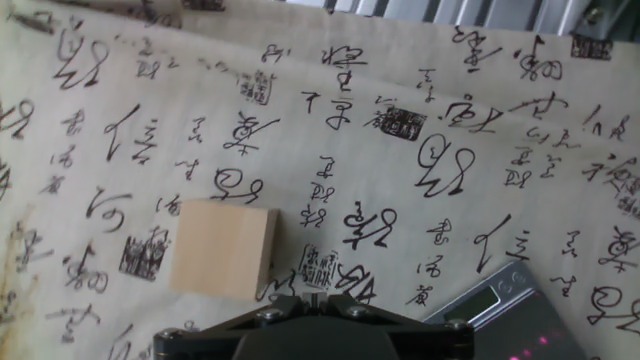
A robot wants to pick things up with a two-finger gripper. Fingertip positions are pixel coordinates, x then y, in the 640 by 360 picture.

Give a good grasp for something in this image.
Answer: [[174, 237], [284, 253]]

